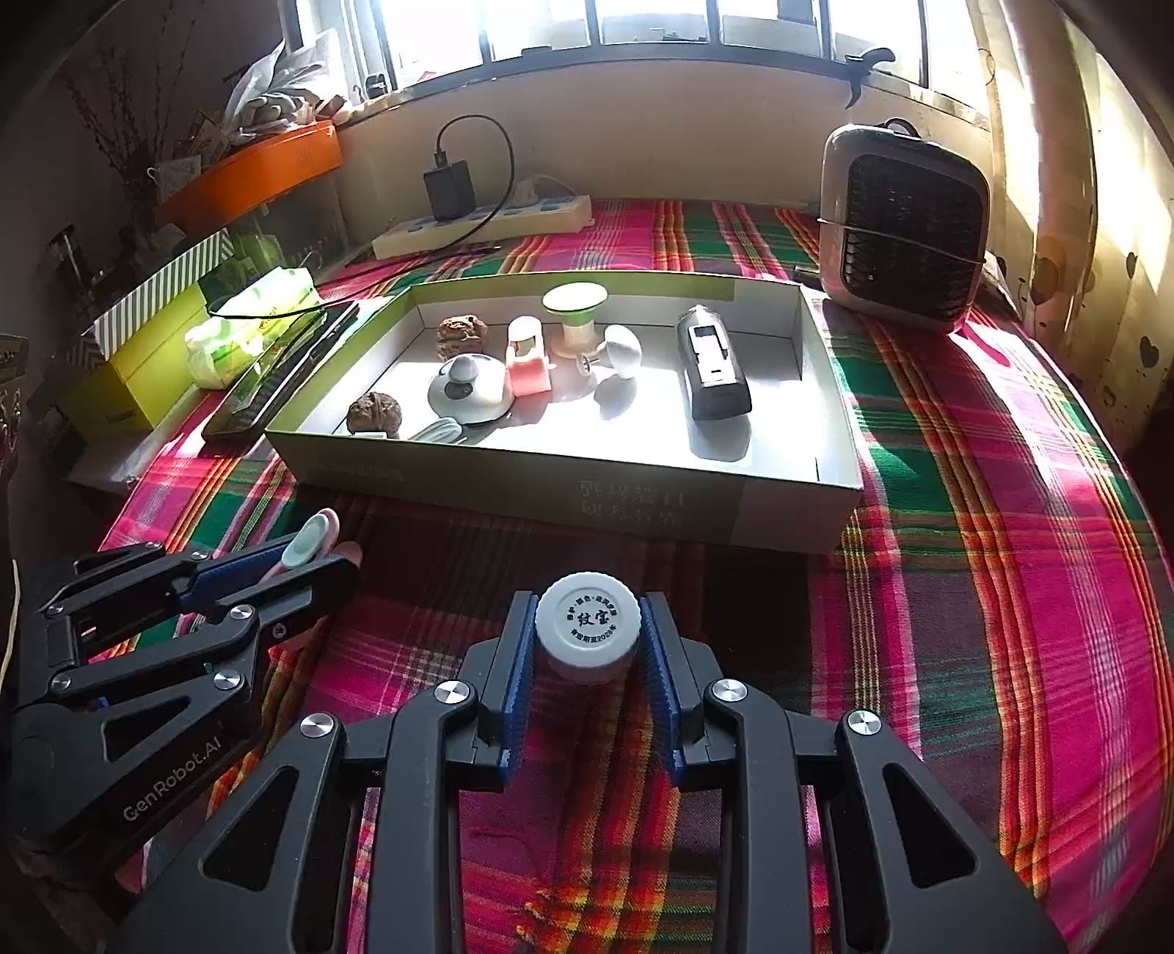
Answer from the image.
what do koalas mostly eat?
Koalas mostly eat eucalyptus leaves.
Can you tell how far the small white round-capped jar at (588, 624) is from the camera? Tell me briefly.
Depth: 109mm.
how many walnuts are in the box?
There are two walnuts in the box.
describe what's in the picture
A black gripper holds a small container with a white round lid over a colorful plaid cloth, with a second gripper at the left and a shallow box of small items including walnuts in front of a window.
The small white round-capped jar at (588, 624) — how wide is it in reality? Tell me briefly.
roughly 26mm
Give the depth of the small heater at (903, 221) relative to the camera. Tell me briefly.
Its depth is about 184mm.
